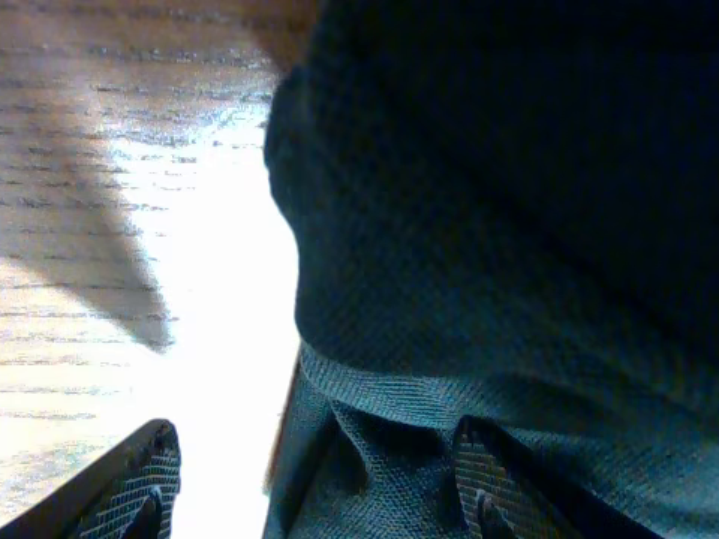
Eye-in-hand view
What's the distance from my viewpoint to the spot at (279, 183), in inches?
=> 2.9 in
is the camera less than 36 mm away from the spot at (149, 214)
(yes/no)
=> no
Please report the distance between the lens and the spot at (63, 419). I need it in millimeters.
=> 106 mm
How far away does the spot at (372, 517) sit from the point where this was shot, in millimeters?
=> 113 mm
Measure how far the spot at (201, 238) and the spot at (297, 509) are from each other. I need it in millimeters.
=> 85 mm
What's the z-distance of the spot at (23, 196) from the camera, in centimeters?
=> 6.9 cm
